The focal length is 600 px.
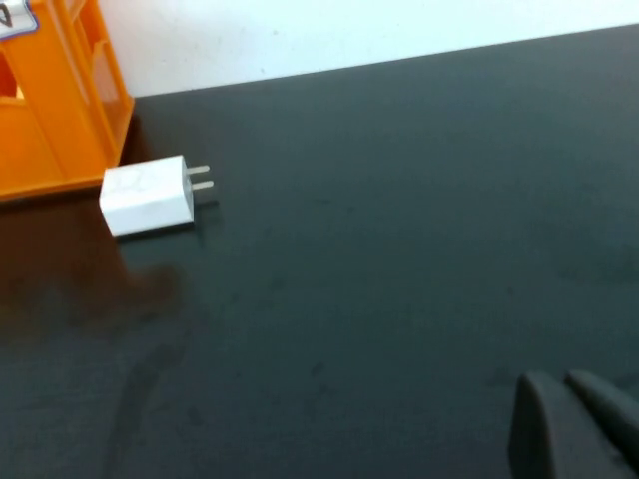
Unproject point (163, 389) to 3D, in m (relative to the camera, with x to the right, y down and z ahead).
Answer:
(-0.075, 0.067, 0.295)

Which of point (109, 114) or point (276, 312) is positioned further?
point (109, 114)

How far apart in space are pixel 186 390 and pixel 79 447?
5.2 centimetres

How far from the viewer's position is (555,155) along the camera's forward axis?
16.41 inches

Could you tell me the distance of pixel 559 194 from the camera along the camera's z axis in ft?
1.258

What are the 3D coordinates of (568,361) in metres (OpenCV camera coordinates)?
(0.117, 0.051, 0.285)

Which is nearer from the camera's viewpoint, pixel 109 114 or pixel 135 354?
pixel 135 354

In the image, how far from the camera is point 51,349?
12.67 inches

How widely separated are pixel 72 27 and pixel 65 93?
0.141 feet

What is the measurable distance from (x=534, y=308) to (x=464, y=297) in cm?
3.5

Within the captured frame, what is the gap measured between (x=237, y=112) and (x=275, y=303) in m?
0.236

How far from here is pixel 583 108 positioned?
0.461m

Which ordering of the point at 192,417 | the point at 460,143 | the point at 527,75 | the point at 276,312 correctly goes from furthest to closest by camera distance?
the point at 527,75 → the point at 460,143 → the point at 276,312 → the point at 192,417

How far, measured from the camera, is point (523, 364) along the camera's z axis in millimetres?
286

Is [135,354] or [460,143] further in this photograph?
[460,143]

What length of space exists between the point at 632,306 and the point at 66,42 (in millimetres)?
369

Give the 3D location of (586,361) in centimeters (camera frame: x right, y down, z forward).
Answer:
(12.5, 5.1, 28.4)

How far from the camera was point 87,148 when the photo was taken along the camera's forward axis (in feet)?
1.403

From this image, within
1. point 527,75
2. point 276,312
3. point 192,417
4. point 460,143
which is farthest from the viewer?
point 527,75

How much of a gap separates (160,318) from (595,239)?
0.249 meters

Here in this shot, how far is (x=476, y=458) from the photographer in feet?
0.828

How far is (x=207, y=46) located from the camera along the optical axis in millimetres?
543

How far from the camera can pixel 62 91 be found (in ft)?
1.318
